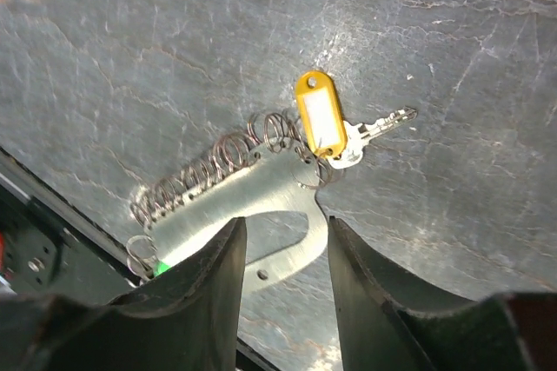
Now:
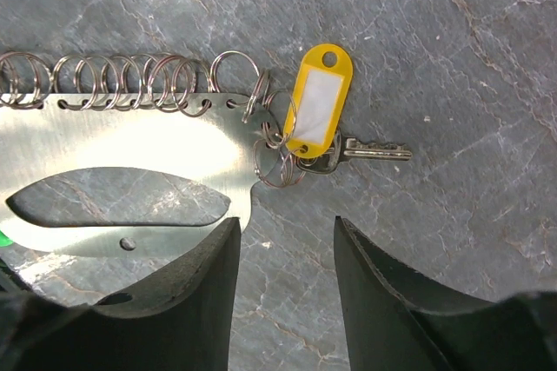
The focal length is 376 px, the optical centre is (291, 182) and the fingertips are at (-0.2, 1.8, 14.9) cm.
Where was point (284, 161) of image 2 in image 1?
[322, 167]
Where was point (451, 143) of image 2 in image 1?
[445, 82]
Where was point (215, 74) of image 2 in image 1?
[254, 134]
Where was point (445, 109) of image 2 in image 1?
[418, 60]
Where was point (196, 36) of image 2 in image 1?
[234, 119]
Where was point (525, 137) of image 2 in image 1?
[514, 35]
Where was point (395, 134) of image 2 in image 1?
[392, 103]
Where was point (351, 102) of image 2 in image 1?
[344, 101]
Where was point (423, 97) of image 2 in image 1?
[395, 64]
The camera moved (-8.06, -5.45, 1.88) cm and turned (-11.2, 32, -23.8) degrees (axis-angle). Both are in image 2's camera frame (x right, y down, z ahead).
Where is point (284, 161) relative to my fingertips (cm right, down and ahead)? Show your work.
In image 1: (322, 167)
Lens distortion: small
Corrected for the turn = (322, 167) rotated by (11.2, -32, 23.8) degrees = (123, 54)
Parallax in x = 123 − 284 = -161 px
Pixels from centre = 123 − 291 = -168 px
Depth = (focal length × move right − pixels from centre × move ahead) ÷ parallax = (376 × (-8.06) − (-168) × 1.88) ÷ (-161) = (-3030.56 − (-315.84)) ÷ (-161) = -2714.72 ÷ (-161) = 16.9 cm
Right of the camera = (x − centre x) × depth ÷ focal length = (284 − 291) × 16.9 ÷ 376 = -0.3 cm
Down from the camera = (y − centre y) × depth ÷ focal length = (161 − 182) × 16.9 ÷ 376 = -0.9 cm
Offset = (right, down, depth) − fingertips = (-0.3, -0.9, 16.9) − (-0.2, 1.8, 14.9) = (-0.1, -2.7, 2.0) cm
Between the fingers? no
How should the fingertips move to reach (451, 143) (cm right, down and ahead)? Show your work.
In image 1: (445, 82)
Lens distortion: small
Corrected for the turn = (445, 82) rotated by (11.2, -32, 23.8) degrees = (276, 39)
Parallax in x = 276 − 451 = -175 px
Pixels from centre = 276 − 291 = -15 px
Depth = (focal length × move right − pixels from centre × move ahead) ÷ parallax = (376 × (-8.06) − (-15) × 1.88) ÷ (-175) = (-3030.56 − (-28.2)) ÷ (-175) = -3002.36 ÷ (-175) = 17.2 cm
Right of the camera = (x − centre x) × depth ÷ focal length = (451 − 291) × 17.2 ÷ 376 = 7.3 cm
Down from the camera = (y − centre y) × depth ÷ focal length = (143 − 182) × 17.2 ÷ 376 = -1.8 cm
Offset = (right, down, depth) − fingertips = (7.3, -1.8, 17.2) − (-0.2, 1.8, 14.9) = (7.5, -3.6, 2.3) cm
Between the fingers? no
